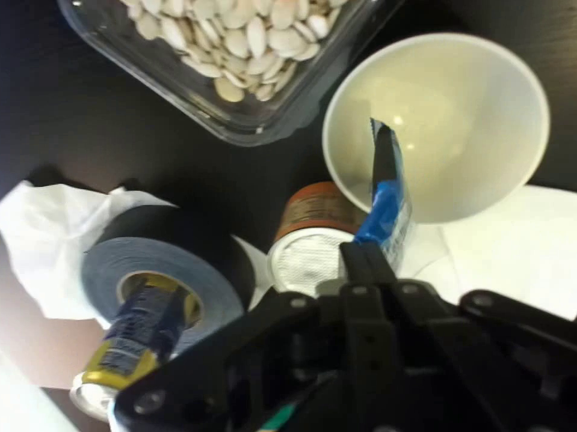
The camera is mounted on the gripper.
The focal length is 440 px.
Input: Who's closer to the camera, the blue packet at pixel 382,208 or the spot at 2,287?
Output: Going with the blue packet at pixel 382,208.
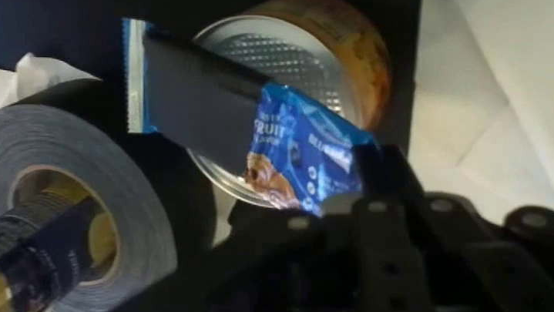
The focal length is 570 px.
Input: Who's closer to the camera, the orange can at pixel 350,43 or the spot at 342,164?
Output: Going with the spot at 342,164.
